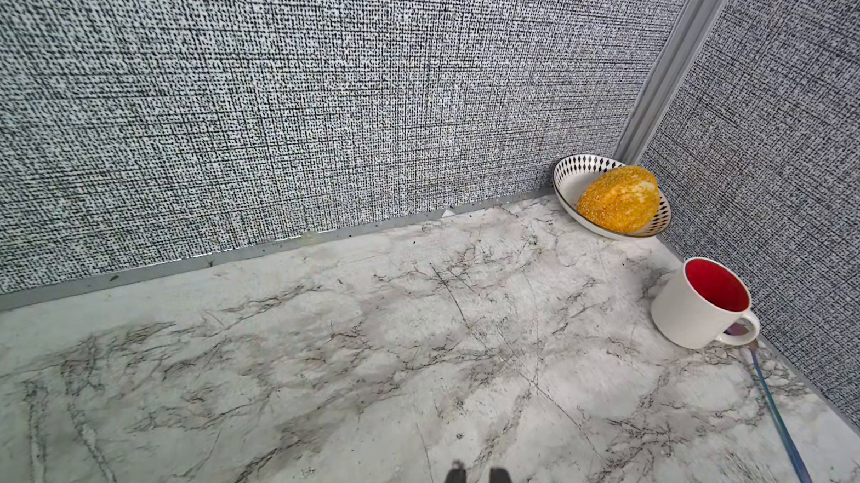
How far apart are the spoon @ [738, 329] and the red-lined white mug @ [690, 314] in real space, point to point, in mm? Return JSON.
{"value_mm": 78}
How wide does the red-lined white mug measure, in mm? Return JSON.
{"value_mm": 124}
